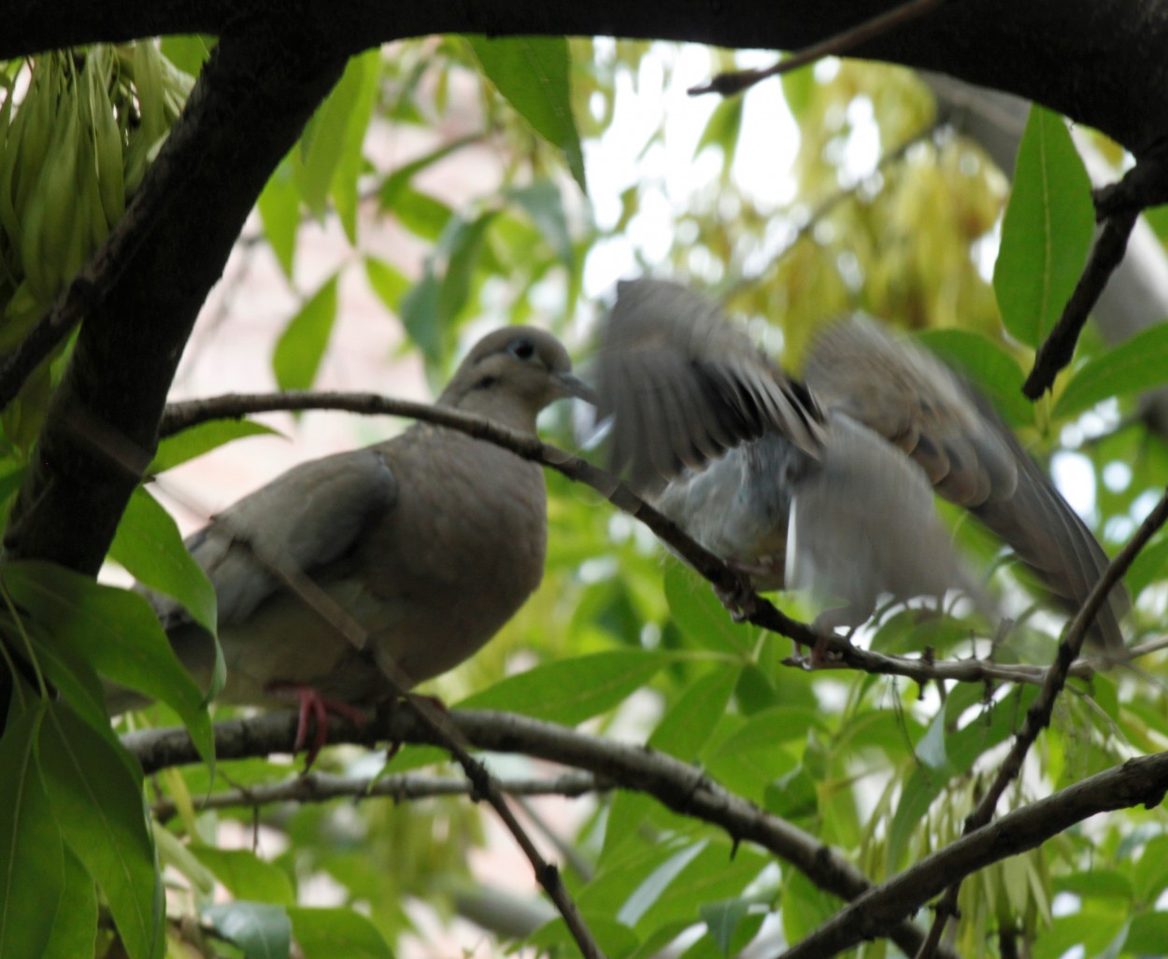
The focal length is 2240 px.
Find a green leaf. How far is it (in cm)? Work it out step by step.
Position in the image: (1043, 229)
Edge pixels: (1029, 343), (1057, 115)
Size in pixels = sqrt((1057 - 1029)^2 + (343 - 115)^2) = 230 px
Real size ≈ 8.4 cm
Distance from the camera = focal length * real size / size in pixels = 2240 * 8.4 / 230 = 81.8 cm
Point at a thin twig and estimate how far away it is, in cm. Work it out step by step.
Position in the image: (624, 504)
Edge pixels: (168, 406), (1093, 672)
Size in pixels = sqrt((1093 - 168)^2 + (672 - 406)^2) = 962 px
Real size ≈ 29.7 cm
Distance from the camera = focal length * real size / size in pixels = 2240 * 29.7 / 962 = 69.2 cm
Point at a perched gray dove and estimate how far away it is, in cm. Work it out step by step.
Position in the image: (827, 462)
Edge pixels: (603, 364), (1126, 598)
Size in pixels = sqrt((1126 - 603)^2 + (598 - 364)^2) = 573 px
Real size ≈ 20.6 cm
Distance from the camera = focal length * real size / size in pixels = 2240 * 20.6 / 573 = 80.5 cm
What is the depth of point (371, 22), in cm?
63.0
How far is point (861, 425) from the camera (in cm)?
83.4
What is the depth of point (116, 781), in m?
0.697
